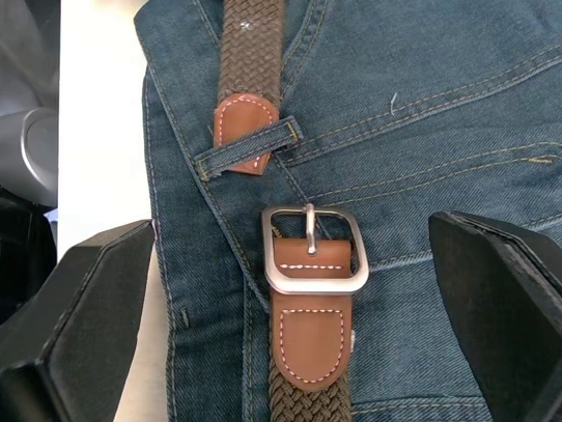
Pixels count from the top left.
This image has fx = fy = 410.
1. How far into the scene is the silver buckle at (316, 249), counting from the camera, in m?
0.154 m
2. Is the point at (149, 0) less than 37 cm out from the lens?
Yes
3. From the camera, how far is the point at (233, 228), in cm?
16.9 cm
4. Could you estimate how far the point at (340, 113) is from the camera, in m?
0.186 m
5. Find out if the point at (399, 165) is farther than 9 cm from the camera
Yes
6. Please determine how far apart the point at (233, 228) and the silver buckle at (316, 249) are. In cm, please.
3.7 cm
